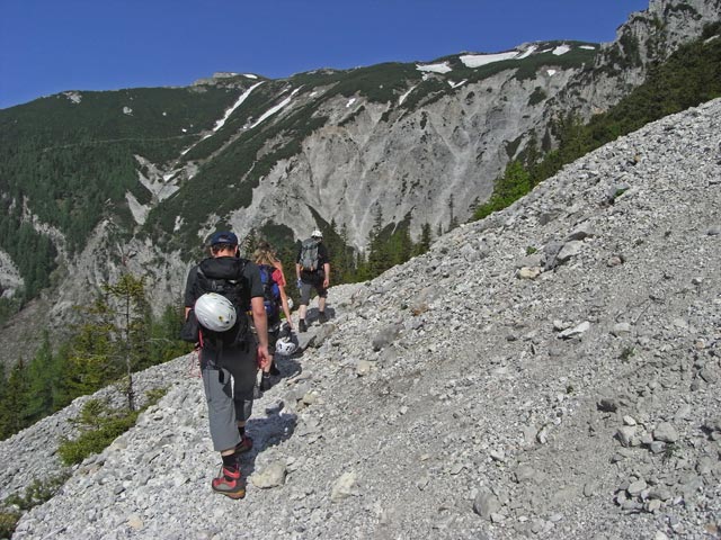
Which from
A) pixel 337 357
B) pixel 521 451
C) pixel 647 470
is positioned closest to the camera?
pixel 647 470

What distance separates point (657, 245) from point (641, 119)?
155 ft

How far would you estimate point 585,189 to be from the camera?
12539 millimetres

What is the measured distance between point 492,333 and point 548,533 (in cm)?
428

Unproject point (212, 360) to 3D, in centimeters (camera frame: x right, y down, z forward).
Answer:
(-194, 118, 637)

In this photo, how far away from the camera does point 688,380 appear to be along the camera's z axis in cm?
560

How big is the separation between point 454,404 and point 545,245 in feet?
16.3

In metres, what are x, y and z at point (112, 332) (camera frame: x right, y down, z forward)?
(-9.84, 2.48, 19.30)

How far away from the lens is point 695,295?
6938mm

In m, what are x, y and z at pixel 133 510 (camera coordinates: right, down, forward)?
(-3.26, 3.46, 7.00)

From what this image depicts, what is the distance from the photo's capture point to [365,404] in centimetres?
820

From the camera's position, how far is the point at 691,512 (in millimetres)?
4121

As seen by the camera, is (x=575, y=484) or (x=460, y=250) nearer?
(x=575, y=484)

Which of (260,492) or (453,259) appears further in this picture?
(453,259)

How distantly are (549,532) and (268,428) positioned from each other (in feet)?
16.2

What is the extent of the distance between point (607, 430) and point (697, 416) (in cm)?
88

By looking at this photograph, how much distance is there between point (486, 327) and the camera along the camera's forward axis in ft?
29.1

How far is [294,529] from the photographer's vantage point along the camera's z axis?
19.3 ft

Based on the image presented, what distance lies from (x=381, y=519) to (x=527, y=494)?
1654 mm

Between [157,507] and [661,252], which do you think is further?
[661,252]

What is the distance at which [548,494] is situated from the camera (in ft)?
16.5

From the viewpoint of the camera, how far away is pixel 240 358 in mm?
6543

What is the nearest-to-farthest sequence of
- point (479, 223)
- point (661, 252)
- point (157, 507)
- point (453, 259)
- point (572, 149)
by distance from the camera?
point (157, 507) < point (661, 252) < point (453, 259) < point (479, 223) < point (572, 149)
